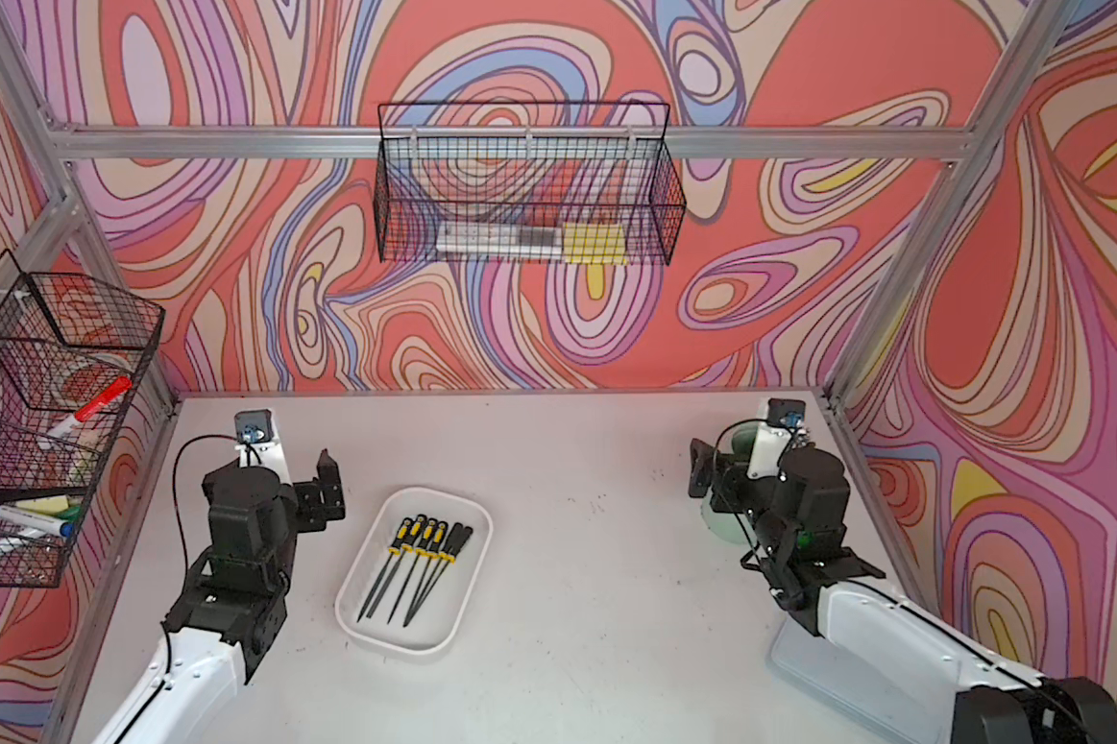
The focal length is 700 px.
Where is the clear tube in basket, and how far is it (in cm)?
(545, 240), 83.2 cm
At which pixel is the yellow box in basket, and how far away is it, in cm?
(611, 240), 93.1 cm
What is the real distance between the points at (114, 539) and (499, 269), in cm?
73.3
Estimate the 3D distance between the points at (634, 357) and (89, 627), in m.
0.950
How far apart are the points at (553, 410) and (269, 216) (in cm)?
56.5
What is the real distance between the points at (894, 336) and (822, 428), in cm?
17.9
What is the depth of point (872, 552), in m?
1.041
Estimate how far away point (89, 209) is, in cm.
98.5
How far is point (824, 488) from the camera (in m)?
0.655
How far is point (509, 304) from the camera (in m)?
1.141
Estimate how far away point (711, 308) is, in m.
1.152
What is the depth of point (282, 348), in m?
1.197
